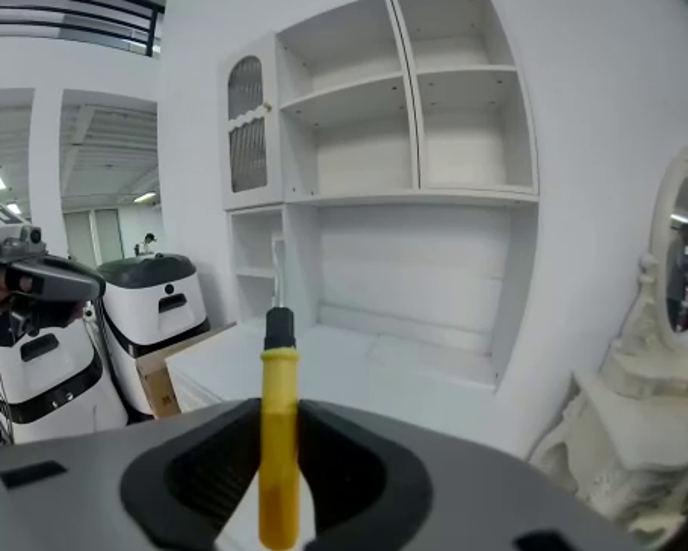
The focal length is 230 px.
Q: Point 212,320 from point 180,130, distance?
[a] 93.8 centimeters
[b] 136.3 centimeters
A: b
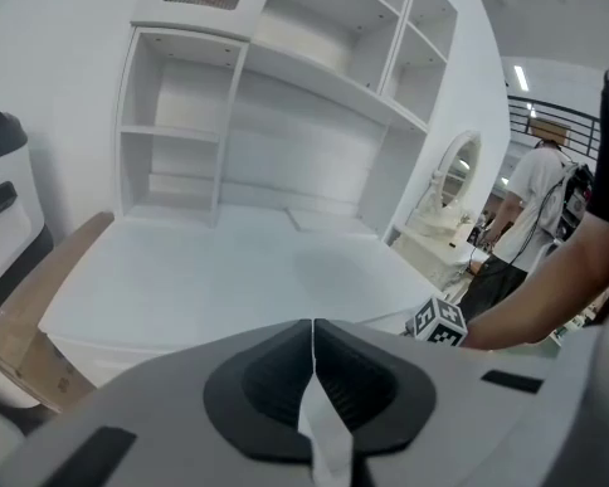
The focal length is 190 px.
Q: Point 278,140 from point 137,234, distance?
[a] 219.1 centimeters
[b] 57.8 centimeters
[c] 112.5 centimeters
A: b
